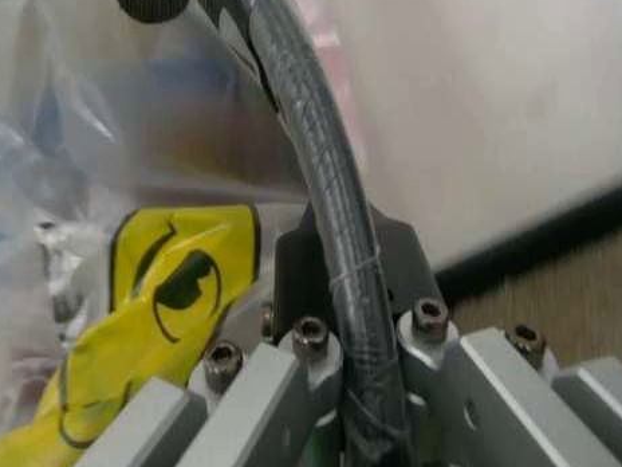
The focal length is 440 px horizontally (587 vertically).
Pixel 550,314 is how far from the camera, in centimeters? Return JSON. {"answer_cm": 46.9}
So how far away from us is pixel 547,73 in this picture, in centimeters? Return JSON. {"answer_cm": 40.4}
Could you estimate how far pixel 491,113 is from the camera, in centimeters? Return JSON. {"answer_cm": 41.6}
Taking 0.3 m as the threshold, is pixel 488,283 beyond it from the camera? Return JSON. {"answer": true}
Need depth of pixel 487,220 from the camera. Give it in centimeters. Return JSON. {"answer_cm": 47.1}
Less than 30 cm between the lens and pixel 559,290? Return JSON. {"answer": false}
